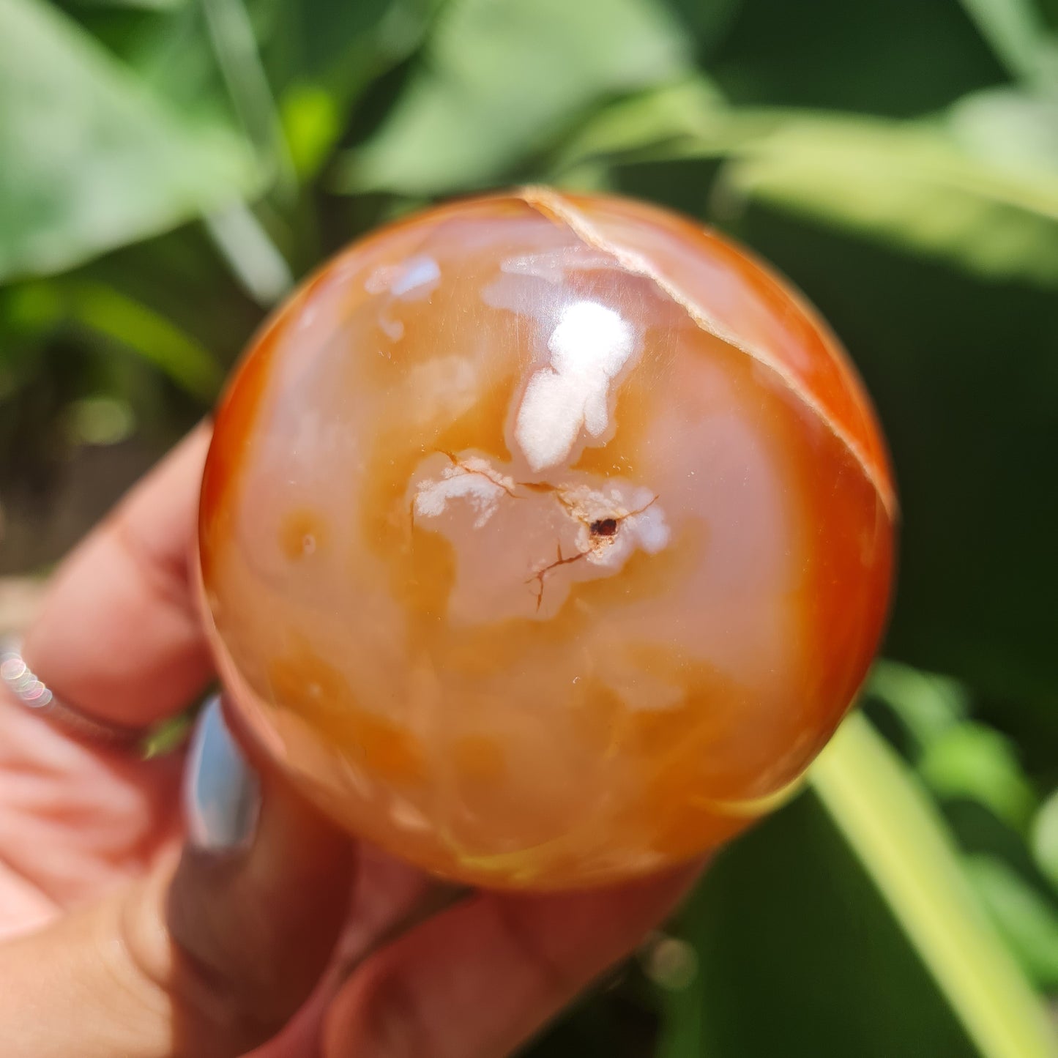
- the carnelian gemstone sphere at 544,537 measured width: 2.3 inches
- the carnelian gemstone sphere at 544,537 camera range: 4.8 inches
